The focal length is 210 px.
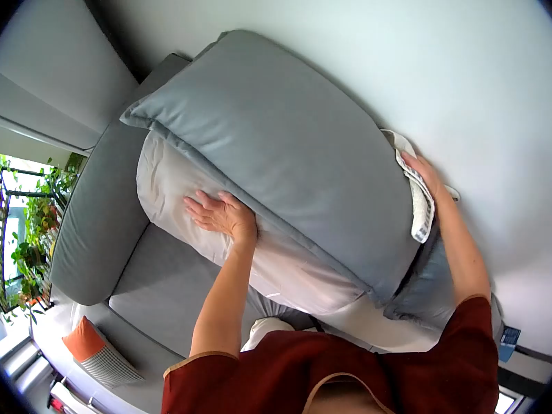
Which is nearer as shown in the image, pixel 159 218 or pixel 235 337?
pixel 235 337

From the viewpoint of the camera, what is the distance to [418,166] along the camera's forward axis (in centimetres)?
29.8

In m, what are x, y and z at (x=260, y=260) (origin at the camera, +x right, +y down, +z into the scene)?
(-0.035, 0.119, 0.466)

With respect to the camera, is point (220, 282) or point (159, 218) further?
point (159, 218)

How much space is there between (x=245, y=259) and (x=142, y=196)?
316 millimetres

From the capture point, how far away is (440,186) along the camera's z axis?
28.6 cm

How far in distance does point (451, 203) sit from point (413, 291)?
221 mm

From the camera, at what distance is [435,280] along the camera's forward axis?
36.3 centimetres

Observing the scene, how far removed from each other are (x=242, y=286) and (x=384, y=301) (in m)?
0.279

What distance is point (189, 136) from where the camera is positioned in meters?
0.281

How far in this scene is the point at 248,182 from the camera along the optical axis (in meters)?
0.295

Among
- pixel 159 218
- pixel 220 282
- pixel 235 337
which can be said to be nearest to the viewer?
pixel 235 337

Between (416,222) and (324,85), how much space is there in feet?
0.863

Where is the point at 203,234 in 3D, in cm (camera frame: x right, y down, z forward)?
(-16.8, 6.5, 47.3)

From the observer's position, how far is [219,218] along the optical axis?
431 millimetres

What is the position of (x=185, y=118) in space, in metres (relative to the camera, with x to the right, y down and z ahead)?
(-0.128, -0.122, 0.261)

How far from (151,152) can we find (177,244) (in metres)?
0.417

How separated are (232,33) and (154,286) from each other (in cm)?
87.5

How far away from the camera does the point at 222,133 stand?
0.263 metres

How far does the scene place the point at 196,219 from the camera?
0.449 m

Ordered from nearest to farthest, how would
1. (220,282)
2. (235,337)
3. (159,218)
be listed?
(235,337) < (220,282) < (159,218)

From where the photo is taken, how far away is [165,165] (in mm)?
396
